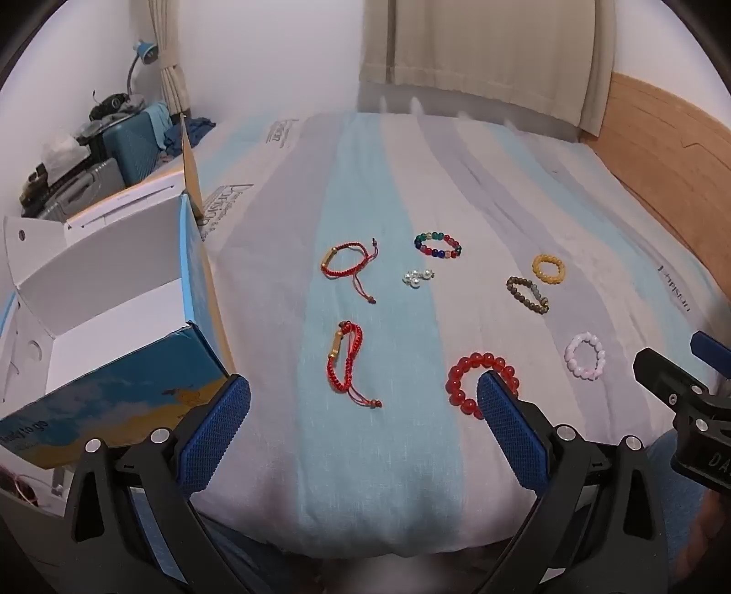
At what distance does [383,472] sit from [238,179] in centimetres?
69.4

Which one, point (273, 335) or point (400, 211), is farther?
point (400, 211)

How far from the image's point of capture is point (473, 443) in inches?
8.23

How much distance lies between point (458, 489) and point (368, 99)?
1348 mm

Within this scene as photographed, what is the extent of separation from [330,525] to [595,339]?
373mm

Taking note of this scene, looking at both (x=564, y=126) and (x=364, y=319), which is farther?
(x=564, y=126)

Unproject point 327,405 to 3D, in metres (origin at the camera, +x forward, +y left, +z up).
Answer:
(0.234, 0.032, -0.093)

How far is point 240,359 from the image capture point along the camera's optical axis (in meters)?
0.264

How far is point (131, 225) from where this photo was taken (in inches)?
10.01

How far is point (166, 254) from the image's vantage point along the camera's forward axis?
308mm

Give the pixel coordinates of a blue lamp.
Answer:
[145,52]

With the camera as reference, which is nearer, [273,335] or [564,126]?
[273,335]

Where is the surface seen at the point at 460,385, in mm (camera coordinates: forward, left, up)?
(248, -93, -82)

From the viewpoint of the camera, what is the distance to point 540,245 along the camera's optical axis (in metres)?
0.419

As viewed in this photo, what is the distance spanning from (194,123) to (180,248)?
3.872ft

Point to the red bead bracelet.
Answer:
[464,389]

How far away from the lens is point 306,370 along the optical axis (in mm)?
258

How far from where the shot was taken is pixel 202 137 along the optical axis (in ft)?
2.994

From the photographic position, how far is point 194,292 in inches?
7.11
